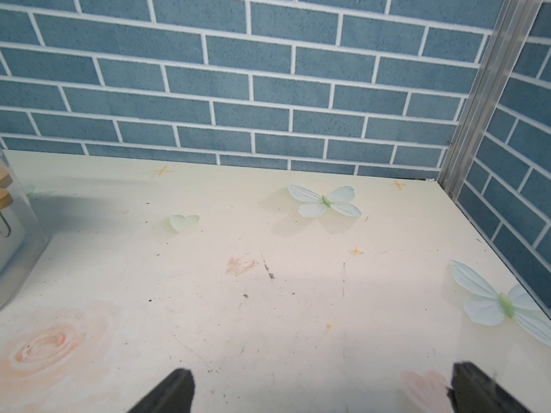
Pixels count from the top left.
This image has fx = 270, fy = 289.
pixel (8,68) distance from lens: 495 millimetres
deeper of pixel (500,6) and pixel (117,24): Pixel (117,24)
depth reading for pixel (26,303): 254 millimetres
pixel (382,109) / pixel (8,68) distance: 587 millimetres
